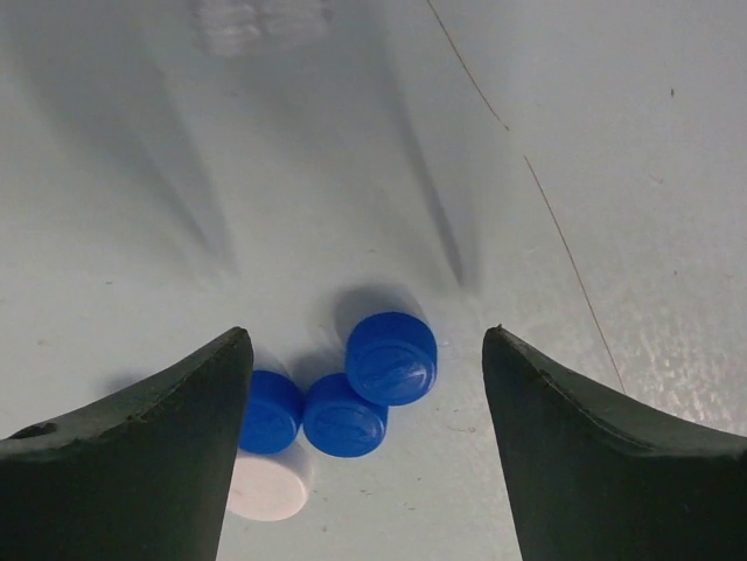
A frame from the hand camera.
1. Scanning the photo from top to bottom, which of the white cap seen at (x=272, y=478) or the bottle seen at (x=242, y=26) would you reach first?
the bottle
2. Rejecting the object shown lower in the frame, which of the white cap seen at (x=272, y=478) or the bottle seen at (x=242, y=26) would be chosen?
the bottle
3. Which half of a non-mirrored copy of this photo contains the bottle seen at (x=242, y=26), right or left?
left
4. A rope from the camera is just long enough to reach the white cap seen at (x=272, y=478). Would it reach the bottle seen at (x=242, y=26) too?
yes
